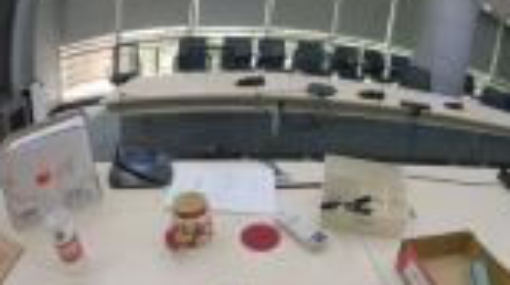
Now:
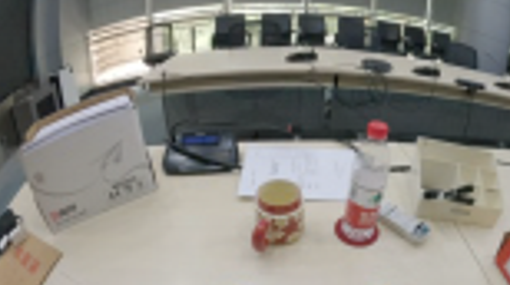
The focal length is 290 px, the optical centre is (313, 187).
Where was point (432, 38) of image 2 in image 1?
[390, 61]
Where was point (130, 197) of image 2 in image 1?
[80, 204]
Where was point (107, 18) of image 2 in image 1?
[79, 34]
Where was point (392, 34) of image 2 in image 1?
[349, 58]
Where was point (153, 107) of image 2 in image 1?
[112, 127]
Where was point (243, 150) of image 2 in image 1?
[175, 168]
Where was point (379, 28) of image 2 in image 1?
[336, 51]
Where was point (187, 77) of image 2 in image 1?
[143, 100]
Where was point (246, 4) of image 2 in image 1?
[211, 27]
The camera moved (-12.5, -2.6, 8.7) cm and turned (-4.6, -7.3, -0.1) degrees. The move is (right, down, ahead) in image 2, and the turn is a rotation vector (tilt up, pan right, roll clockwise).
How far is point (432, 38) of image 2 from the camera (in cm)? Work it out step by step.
In image 1: (390, 61)
Lens distortion: too large to triangulate
Depth by eye: about 506.5 cm
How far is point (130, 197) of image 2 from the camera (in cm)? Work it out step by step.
In image 1: (80, 204)
Lens distortion: too large to triangulate
Depth by eye: about 58.1 cm
